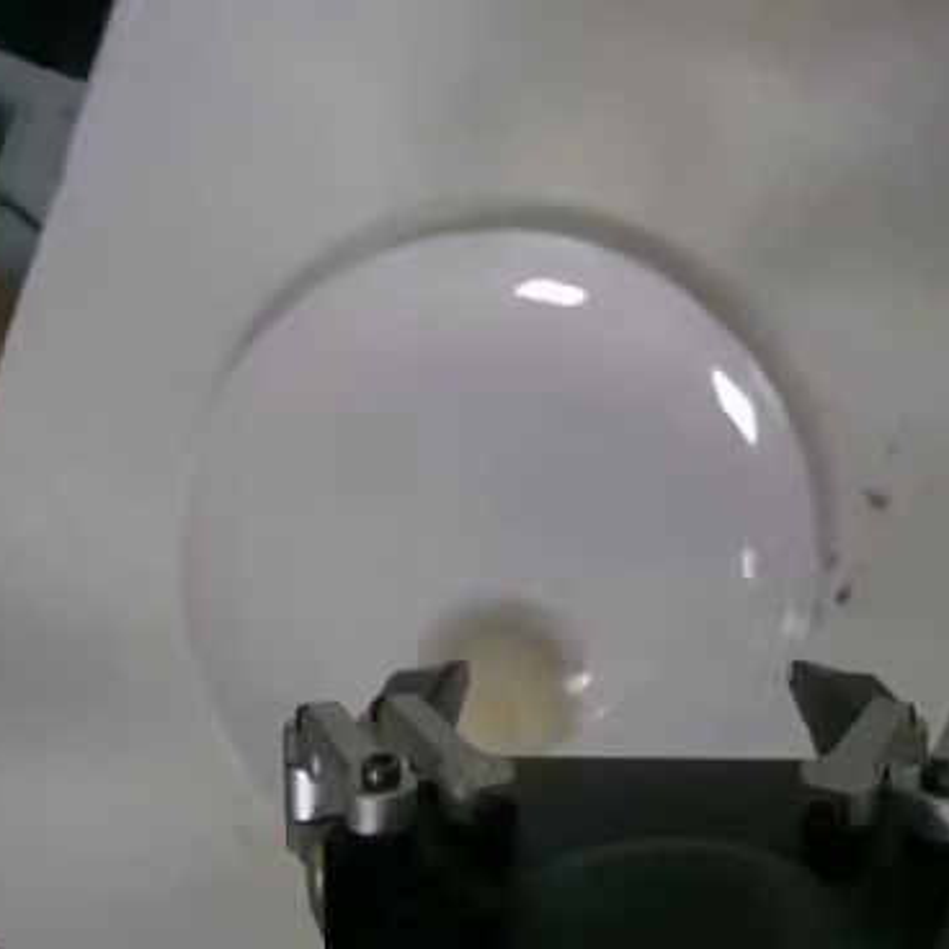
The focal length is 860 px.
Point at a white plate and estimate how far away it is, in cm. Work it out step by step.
Location: (498, 450)
Endpoints: (190, 519), (808, 482)
Span in the image = sqrt((808 - 190)^2 + (519 - 482)^2) = 619 px
True span: about 29.8 cm
Depth = focal length * true span / span in the image = 860 * 29.8 / 619 = 41.4 cm
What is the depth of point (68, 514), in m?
0.404
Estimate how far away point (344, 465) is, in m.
0.416
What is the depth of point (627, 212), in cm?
44.1
